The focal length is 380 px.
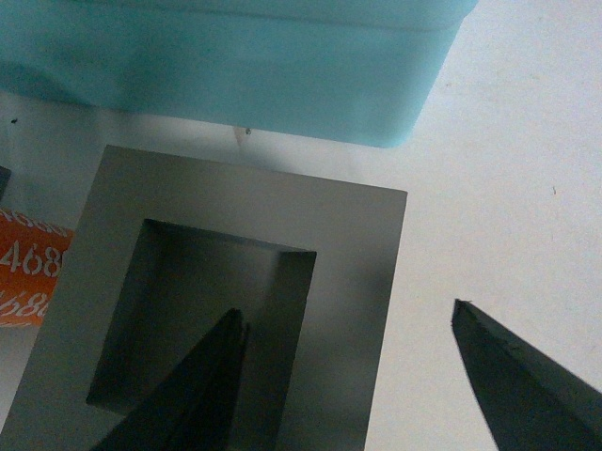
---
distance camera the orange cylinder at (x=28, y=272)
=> approximately 13.8 centimetres
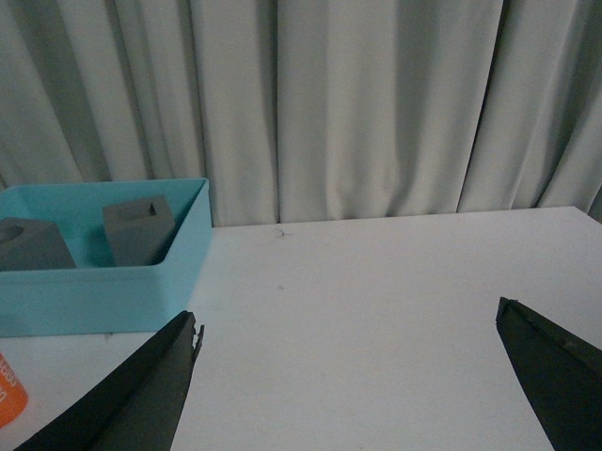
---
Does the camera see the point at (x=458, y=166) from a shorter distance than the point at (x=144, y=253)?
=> no
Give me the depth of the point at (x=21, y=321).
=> approximately 43.5 centimetres
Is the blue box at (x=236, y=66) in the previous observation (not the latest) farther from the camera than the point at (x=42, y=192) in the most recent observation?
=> no
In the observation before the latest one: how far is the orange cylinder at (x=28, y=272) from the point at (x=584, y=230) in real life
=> approximately 23.2 centimetres
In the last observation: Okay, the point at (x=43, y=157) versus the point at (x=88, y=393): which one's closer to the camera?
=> the point at (x=88, y=393)
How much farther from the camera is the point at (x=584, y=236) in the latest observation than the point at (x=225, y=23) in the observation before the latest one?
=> 49.5 centimetres
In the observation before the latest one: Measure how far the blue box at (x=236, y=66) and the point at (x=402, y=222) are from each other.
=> approximately 8.5 centimetres
